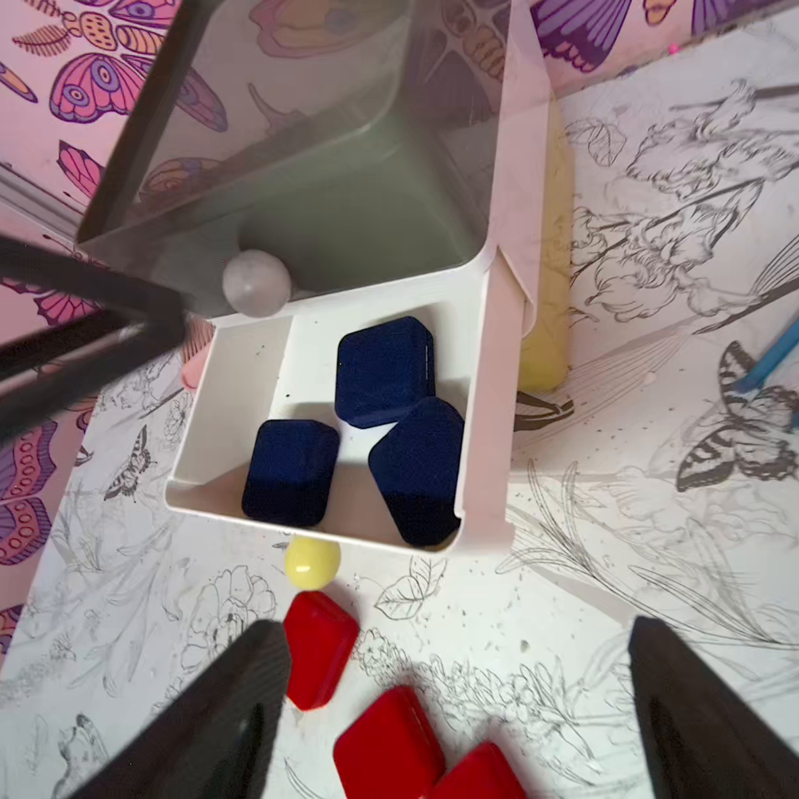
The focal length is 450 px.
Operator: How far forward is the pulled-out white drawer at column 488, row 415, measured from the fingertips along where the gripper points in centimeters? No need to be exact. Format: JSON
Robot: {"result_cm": 12}
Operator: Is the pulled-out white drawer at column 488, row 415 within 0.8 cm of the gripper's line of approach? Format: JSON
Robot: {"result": false}
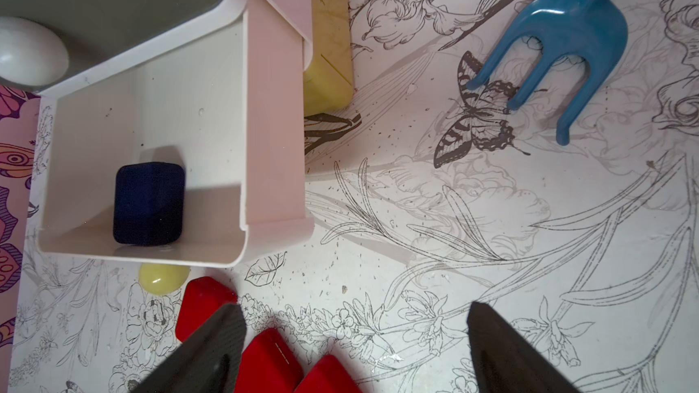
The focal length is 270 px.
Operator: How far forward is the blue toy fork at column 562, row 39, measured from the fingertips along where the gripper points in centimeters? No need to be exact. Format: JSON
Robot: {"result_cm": 15}
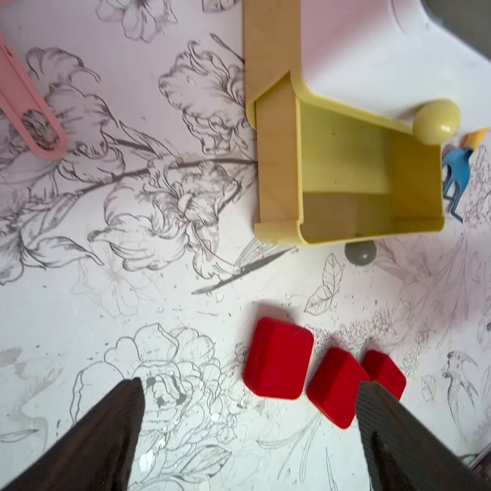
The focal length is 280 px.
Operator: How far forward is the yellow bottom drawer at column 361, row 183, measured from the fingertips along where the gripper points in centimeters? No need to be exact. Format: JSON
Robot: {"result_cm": 24}
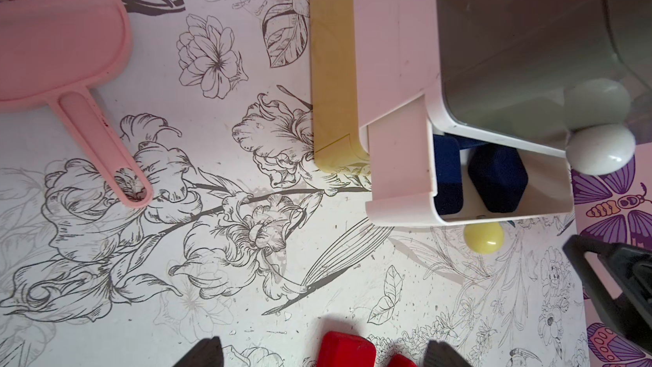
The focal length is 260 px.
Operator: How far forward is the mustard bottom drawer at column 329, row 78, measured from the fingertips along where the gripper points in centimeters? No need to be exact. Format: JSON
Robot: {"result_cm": 19}
